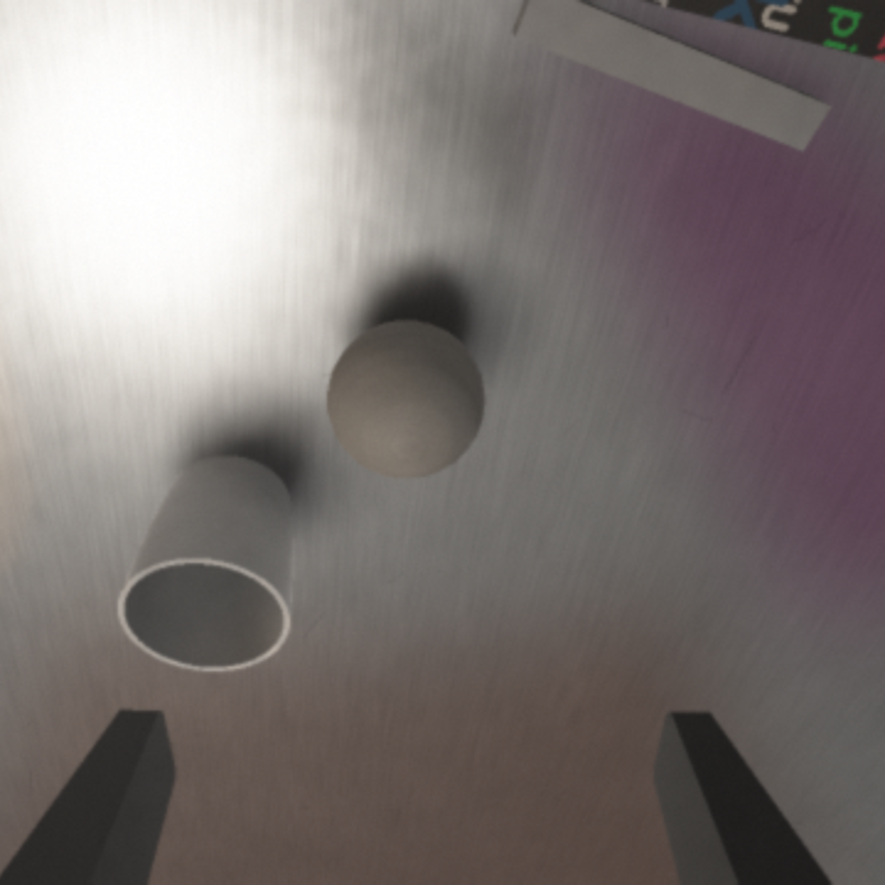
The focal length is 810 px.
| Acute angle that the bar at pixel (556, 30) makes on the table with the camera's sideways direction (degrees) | 21° |
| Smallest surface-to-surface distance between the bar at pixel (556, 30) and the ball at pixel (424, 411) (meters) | 0.070 m |
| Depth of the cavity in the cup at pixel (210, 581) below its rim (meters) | 0.047 m |
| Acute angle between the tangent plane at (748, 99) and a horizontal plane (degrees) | 0° |
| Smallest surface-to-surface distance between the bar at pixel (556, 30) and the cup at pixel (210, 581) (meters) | 0.142 m |
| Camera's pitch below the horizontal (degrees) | 52° |
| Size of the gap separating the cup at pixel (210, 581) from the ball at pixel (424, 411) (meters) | 0.035 m |
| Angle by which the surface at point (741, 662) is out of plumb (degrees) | 90° |
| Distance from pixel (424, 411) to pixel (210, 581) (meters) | 0.110 m |
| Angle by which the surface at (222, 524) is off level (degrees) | 86° |
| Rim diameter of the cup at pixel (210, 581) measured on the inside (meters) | 0.045 m |
